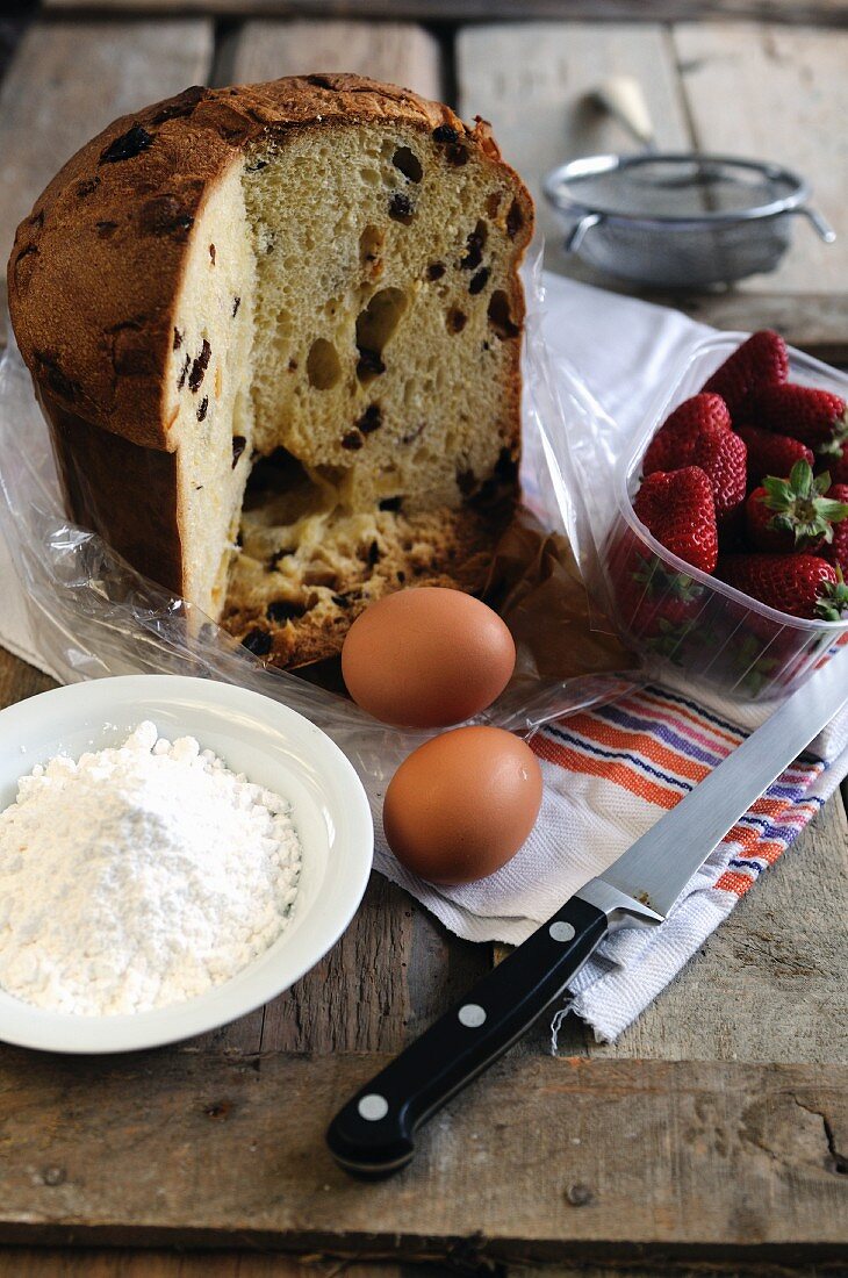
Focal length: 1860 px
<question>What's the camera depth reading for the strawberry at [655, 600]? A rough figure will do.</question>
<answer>Around 0.59 metres.</answer>
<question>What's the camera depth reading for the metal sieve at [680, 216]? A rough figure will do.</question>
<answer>Around 0.76 metres.</answer>
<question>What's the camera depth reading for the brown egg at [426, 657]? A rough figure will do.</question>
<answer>Around 0.54 metres.</answer>
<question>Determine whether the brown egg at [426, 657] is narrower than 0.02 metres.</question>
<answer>nope</answer>
